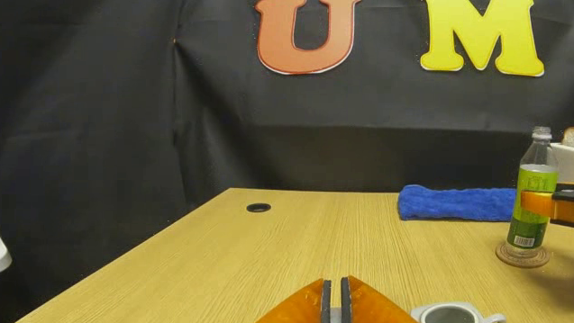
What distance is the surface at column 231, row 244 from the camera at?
0.444 m.

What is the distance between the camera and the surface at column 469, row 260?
0.320 m.

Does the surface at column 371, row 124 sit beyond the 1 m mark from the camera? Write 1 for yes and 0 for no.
0

